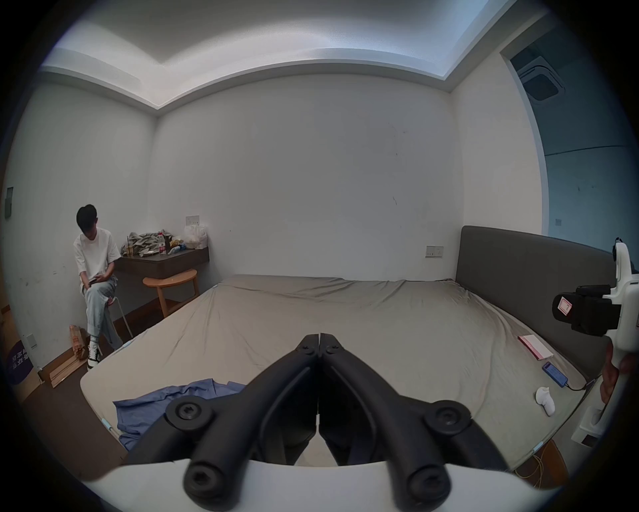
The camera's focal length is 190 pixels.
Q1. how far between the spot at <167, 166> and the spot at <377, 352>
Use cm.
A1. approximately 240.2cm

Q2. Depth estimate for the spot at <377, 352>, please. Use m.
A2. approximately 0.643m

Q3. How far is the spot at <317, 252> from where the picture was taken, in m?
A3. approximately 1.484m

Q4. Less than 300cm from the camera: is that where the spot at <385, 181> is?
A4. yes

